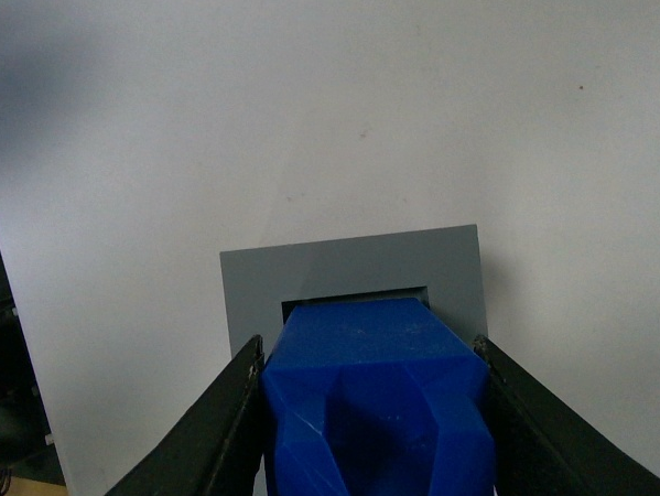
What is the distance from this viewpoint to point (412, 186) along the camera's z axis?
0.770 ft

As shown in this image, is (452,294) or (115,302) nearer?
(452,294)

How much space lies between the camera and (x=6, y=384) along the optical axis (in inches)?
27.06

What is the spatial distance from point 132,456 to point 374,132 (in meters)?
0.21

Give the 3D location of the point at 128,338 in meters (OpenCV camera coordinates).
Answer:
(-0.107, 0.049, 0.231)

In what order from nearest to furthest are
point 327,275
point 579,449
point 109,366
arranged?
point 579,449 < point 327,275 < point 109,366

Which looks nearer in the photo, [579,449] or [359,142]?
[579,449]

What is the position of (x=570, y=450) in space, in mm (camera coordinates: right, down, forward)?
(36, 31, 66)

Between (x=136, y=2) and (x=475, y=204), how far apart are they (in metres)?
0.21

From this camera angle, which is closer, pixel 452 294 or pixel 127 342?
pixel 452 294

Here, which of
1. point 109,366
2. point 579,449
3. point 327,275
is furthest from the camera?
point 109,366

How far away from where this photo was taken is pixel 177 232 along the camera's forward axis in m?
0.23

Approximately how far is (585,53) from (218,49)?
19.9 centimetres

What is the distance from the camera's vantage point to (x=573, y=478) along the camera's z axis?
64 millimetres

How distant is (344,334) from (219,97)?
17.5 cm

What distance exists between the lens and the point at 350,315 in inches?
4.99

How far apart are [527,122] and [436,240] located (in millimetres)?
129

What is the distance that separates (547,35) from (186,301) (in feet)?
0.79

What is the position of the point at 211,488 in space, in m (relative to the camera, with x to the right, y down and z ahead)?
(-0.017, 0.034, 0.062)

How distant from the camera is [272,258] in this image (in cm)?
15.0

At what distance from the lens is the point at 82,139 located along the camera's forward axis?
231 mm

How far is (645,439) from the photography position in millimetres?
237

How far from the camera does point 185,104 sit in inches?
9.16
